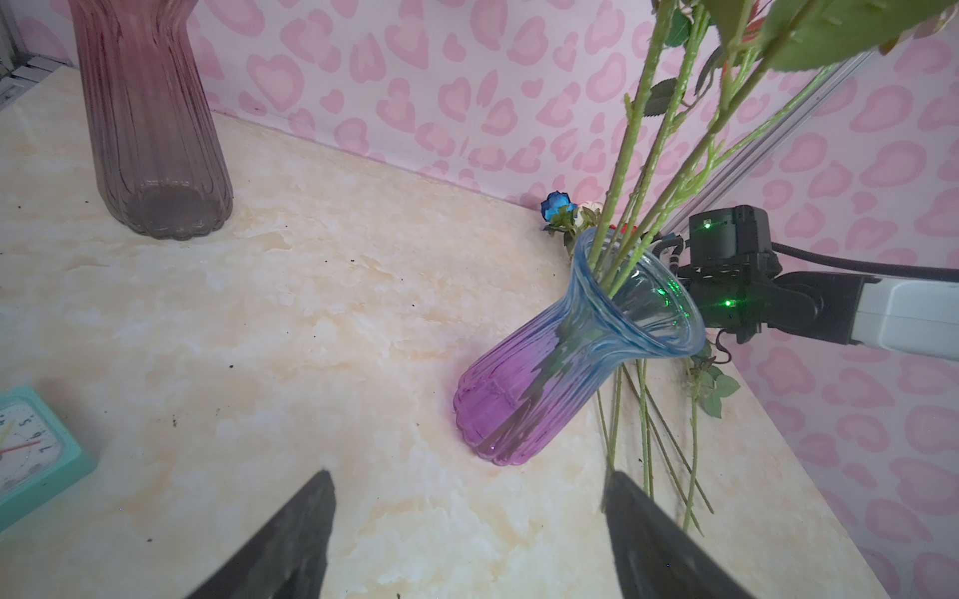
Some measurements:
(1) Operator question: is the vase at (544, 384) to the gripper's left in this view?
[A] Yes [B] No
Solution: B
(2) Would moving the gripper 0.31 m in its pointing direction leave it still before the vase?
[A] Yes [B] No
Solution: B
